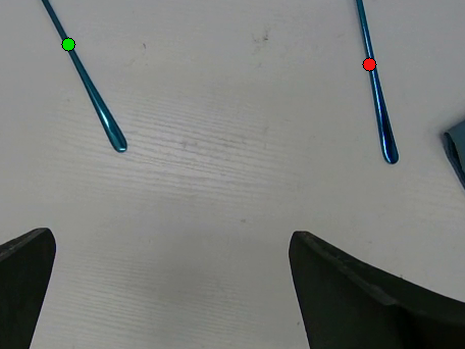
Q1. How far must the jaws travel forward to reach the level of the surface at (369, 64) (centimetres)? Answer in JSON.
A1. {"estimate_cm": 20}

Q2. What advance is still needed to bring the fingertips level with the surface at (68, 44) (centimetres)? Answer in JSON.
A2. {"estimate_cm": 20}

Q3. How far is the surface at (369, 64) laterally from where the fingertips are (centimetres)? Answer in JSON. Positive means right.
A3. {"right_cm": 15}

